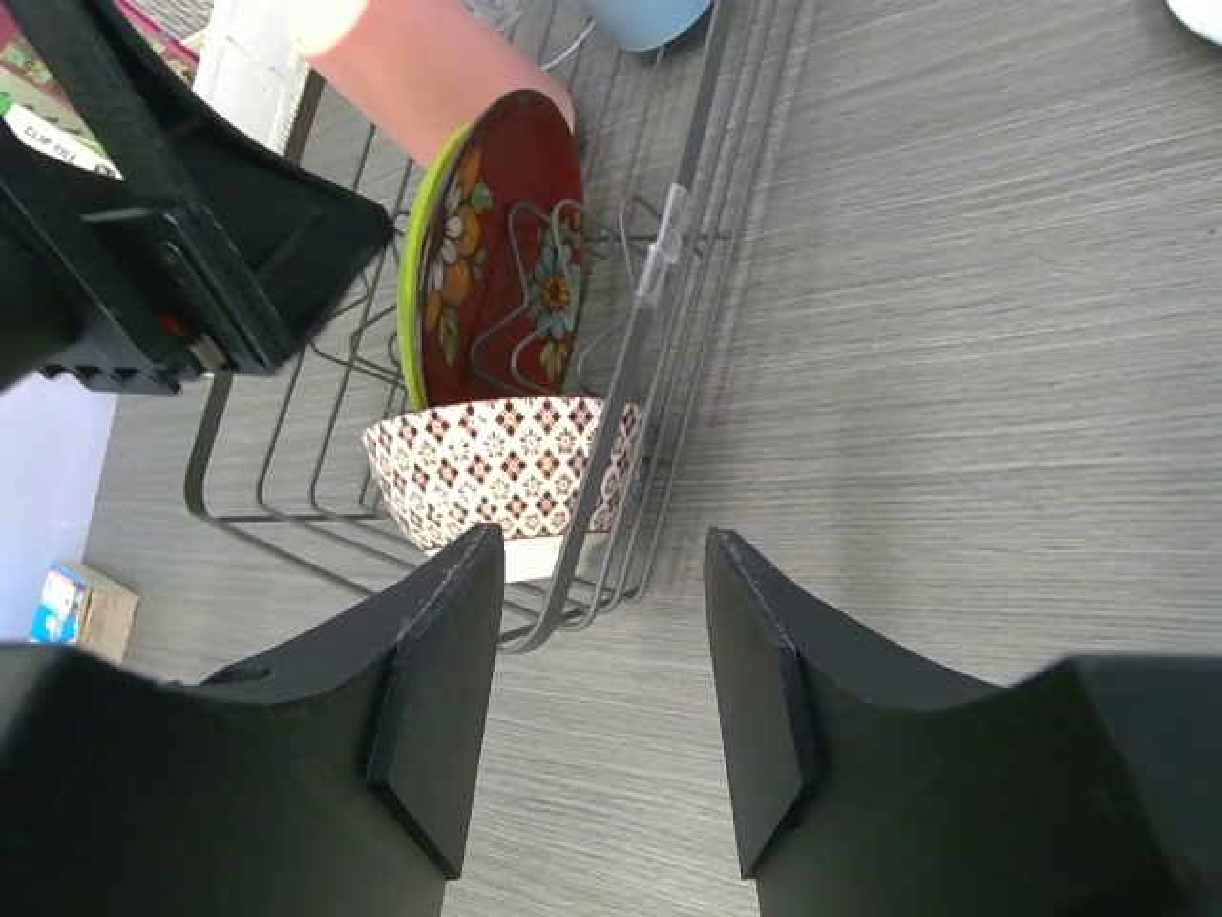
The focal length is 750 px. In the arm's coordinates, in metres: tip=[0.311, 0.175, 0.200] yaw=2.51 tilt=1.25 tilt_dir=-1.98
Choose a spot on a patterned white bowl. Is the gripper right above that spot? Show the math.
Patterned white bowl: at (503, 463)
Going straight down, the gripper lands at: (867, 620)
Error right in the picture: about -0.082 m
Error up in the picture: about 0.046 m
Picture right, in the arm's axes = (cos(yaw), sin(yaw)) = (cos(2.51), sin(2.51)) = (-0.807, 0.590)
Picture up, in the arm's axes = (-sin(yaw), cos(yaw)) = (-0.590, -0.807)
Move = error right * picture right + error up * picture up = -0.082 * (-0.807, 0.590) + 0.046 * (-0.590, -0.807) = (0.039, -0.086) m
Goal = tip + move = (0.311, 0.175) + (0.039, -0.086) = (0.350, 0.089) m
Length of the move = sqrt(0.039^2 + (-0.086)^2) = 0.094 m
Lined up (within 0.02 m)? 0.094 >= 0.02, so no
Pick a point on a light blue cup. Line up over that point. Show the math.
Light blue cup: at (646, 29)
Going straight down, the gripper lands at: (867, 620)
Error right in the picture: about -0.069 m
Error up in the picture: about 0.295 m
Picture right, in the arm's axes = (cos(yaw), sin(yaw)) = (cos(2.51), sin(2.51)) = (-0.807, 0.590)
Picture up, in the arm's axes = (-sin(yaw), cos(yaw)) = (-0.590, -0.807)
Move = error right * picture right + error up * picture up = -0.069 * (-0.807, 0.590) + 0.295 * (-0.590, -0.807) = (-0.118, -0.279) m
Goal = tip + move = (0.311, 0.175) + (-0.118, -0.279) = (0.193, -0.104) m
Length of the move = sqrt((-0.118)^2 + (-0.279)^2) = 0.303 m
Lined up before the move (within 0.02 m)? 0.303 >= 0.02, so no
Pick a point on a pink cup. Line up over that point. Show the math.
Pink cup: at (417, 65)
Going straight down, the gripper lands at: (867, 620)
Error right in the picture: about -0.141 m
Error up in the picture: about 0.243 m
Picture right, in the arm's axes = (cos(yaw), sin(yaw)) = (cos(2.51), sin(2.51)) = (-0.807, 0.590)
Picture up, in the arm's axes = (-sin(yaw), cos(yaw)) = (-0.590, -0.807)
Move = error right * picture right + error up * picture up = -0.141 * (-0.807, 0.590) + 0.243 * (-0.590, -0.807) = (-0.030, -0.279) m
Goal = tip + move = (0.311, 0.175) + (-0.030, -0.279) = (0.281, -0.104) m
Length of the move = sqrt((-0.030)^2 + (-0.279)^2) = 0.281 m
Lined up before the move (within 0.02 m)? 0.281 >= 0.02, so no
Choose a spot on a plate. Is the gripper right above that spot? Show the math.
Plate: at (503, 304)
Going straight down, the gripper lands at: (867, 620)
Error right in the picture: about -0.117 m
Error up in the picture: about 0.133 m
Picture right, in the arm's axes = (cos(yaw), sin(yaw)) = (cos(2.51), sin(2.51)) = (-0.807, 0.590)
Picture up, in the arm's axes = (-sin(yaw), cos(yaw)) = (-0.590, -0.807)
Move = error right * picture right + error up * picture up = -0.117 * (-0.807, 0.590) + 0.133 * (-0.590, -0.807) = (0.016, -0.176) m
Goal = tip + move = (0.311, 0.175) + (0.016, -0.176) = (0.327, -0.001) m
Length of the move = sqrt(0.016^2 + (-0.176)^2) = 0.177 m
Lined up (within 0.02 m)? 0.177 >= 0.02, so no
